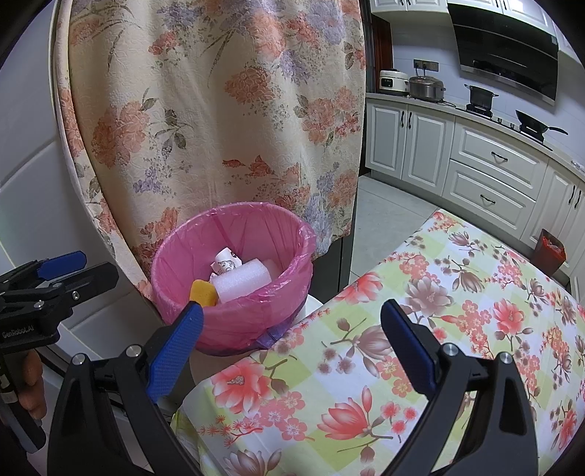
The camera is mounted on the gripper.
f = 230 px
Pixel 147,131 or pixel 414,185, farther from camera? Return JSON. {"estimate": "pixel 414,185"}
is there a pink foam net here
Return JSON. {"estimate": false}
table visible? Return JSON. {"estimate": true}
